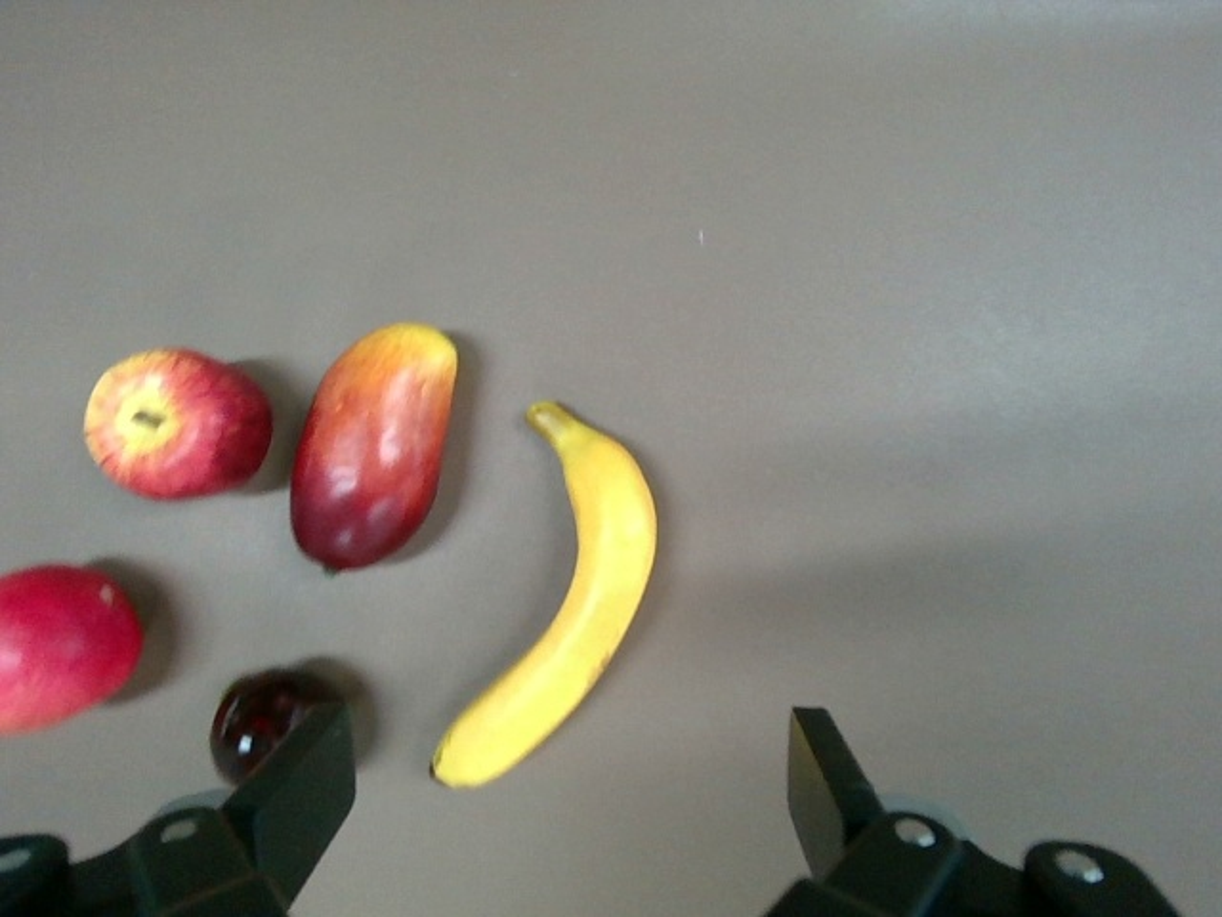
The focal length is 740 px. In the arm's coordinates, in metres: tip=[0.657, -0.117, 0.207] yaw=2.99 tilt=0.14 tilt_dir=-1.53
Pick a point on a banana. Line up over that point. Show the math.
Banana: at (573, 595)
Going straight down, the gripper lands at: (606, 620)
Error right in the picture ≈ -0.015 m
Error up in the picture ≈ 0.012 m
Picture right, in the arm's axes = (cos(yaw), sin(yaw)) = (cos(2.99), sin(2.99)) = (-0.989, 0.151)
Picture up, in the arm's axes = (-sin(yaw), cos(yaw)) = (-0.151, -0.989)
Move = error right * picture right + error up * picture up = -0.015 * (-0.989, 0.151) + 0.012 * (-0.151, -0.989) = (0.013, -0.014) m
Goal = tip + move = (0.657, -0.117) + (0.013, -0.014) = (0.670, -0.131) m
Length of the move = sqrt(0.013^2 + (-0.014)^2) = 0.019 m
Already lined up (within 0.02 m)? 0.019 < 0.02, so yes
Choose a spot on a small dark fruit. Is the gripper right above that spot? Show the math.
Small dark fruit: at (260, 719)
Going straight down, the gripper lands at: (606, 620)
Error right in the picture ≈ -0.156 m
Error up in the picture ≈ -0.041 m
Picture right, in the arm's axes = (cos(yaw), sin(yaw)) = (cos(2.99), sin(2.99)) = (-0.989, 0.151)
Picture up, in the arm's axes = (-sin(yaw), cos(yaw)) = (-0.151, -0.989)
Move = error right * picture right + error up * picture up = -0.156 * (-0.989, 0.151) + (-0.041) * (-0.151, -0.989) = (0.160, 0.017) m
Goal = tip + move = (0.657, -0.117) + (0.160, 0.017) = (0.817, -0.100) m
Length of the move = sqrt(0.160^2 + 0.017^2) = 0.161 m
Lined up (within 0.02 m)? 0.161 >= 0.02, so no
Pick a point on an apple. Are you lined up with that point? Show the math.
Apple: at (176, 419)
Going straight down, the gripper lands at: (606, 620)
Error right in the picture ≈ -0.184 m
Error up in the picture ≈ 0.093 m
Picture right, in the arm's axes = (cos(yaw), sin(yaw)) = (cos(2.99), sin(2.99)) = (-0.989, 0.151)
Picture up, in the arm's axes = (-sin(yaw), cos(yaw)) = (-0.151, -0.989)
Move = error right * picture right + error up * picture up = -0.184 * (-0.989, 0.151) + 0.093 * (-0.151, -0.989) = (0.168, -0.120) m
Goal = tip + move = (0.657, -0.117) + (0.168, -0.120) = (0.825, -0.237) m
Length of the move = sqrt(0.168^2 + (-0.120)^2) = 0.206 m
Lined up (within 0.02 m)? 0.206 >= 0.02, so no
